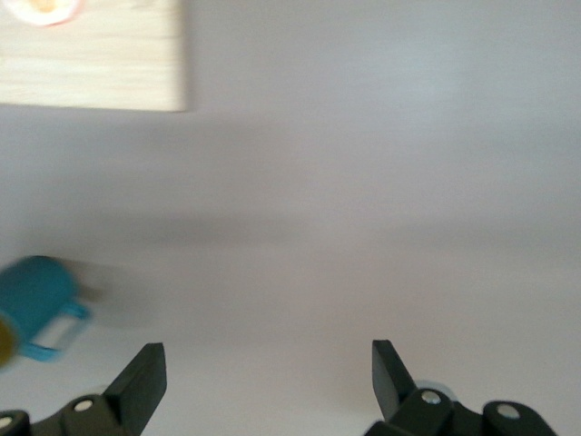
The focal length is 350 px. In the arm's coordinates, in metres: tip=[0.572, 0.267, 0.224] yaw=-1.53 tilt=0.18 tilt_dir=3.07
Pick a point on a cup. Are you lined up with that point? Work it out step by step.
Cup: pixel (39, 290)
Where the gripper would land: (284, 215)
Gap right in the image ~ -0.245 m
Gap up in the image ~ -0.061 m
Image right, in the arm's axes = (cos(yaw), sin(yaw)) = (cos(-1.53), sin(-1.53)) = (0.041, -0.999)
Image up, in the arm's axes = (-sin(yaw), cos(yaw)) = (0.999, 0.041)
Move = gap right * image right + gap up * image up = -0.245 * (0.041, -0.999) + (-0.061) * (0.999, 0.041) = (-0.071, 0.242) m
Goal = tip + move = (0.572, 0.267) + (-0.071, 0.242) = (0.501, 0.509) m
Length of the move = sqrt((-0.071)**2 + 0.242**2) = 0.252 m
Lined up (within 0.02 m)? 0.252 >= 0.02, so no
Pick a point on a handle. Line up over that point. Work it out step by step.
Handle: pixel (41, 353)
Where the gripper would land: (284, 215)
Gap right in the image ~ -0.240 m
Gap up in the image ~ -0.118 m
Image right, in the arm's axes = (cos(yaw), sin(yaw)) = (cos(-1.53), sin(-1.53)) = (0.041, -0.999)
Image up, in the arm's axes = (-sin(yaw), cos(yaw)) = (0.999, 0.041)
Move = gap right * image right + gap up * image up = -0.240 * (0.041, -0.999) + (-0.118) * (0.999, 0.041) = (-0.128, 0.235) m
Goal = tip + move = (0.572, 0.267) + (-0.128, 0.235) = (0.444, 0.502) m
Length of the move = sqrt((-0.128)**2 + 0.235**2) = 0.268 m
Already lined up (within 0.02 m)? 0.268 >= 0.02, so no
